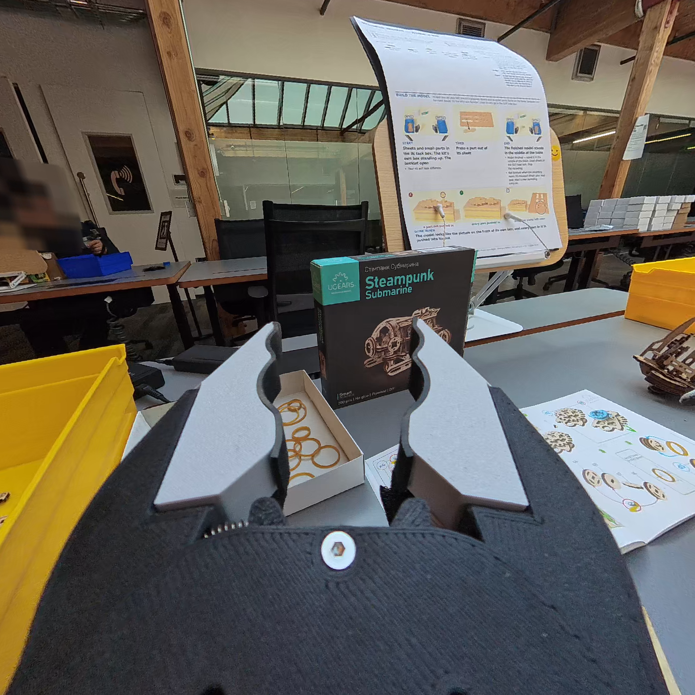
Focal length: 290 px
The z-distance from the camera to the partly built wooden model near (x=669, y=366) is 345 millimeters.
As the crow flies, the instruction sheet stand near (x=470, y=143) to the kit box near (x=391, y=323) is 335 millimeters.
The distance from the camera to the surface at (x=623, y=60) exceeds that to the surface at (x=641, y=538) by 4287 millimeters.
